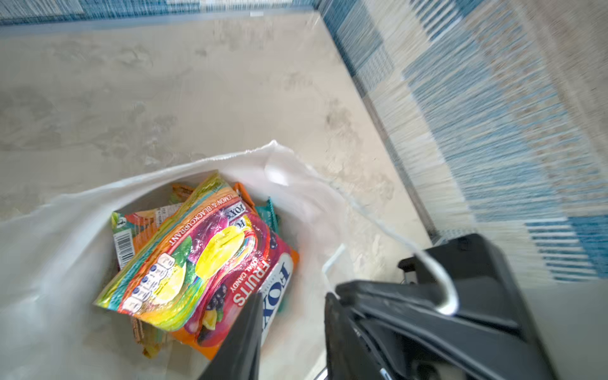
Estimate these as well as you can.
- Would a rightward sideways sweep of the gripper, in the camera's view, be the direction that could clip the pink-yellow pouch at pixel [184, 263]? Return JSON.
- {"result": "no"}
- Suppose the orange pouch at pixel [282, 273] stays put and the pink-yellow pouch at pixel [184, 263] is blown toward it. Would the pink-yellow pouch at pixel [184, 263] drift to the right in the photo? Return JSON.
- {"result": "yes"}
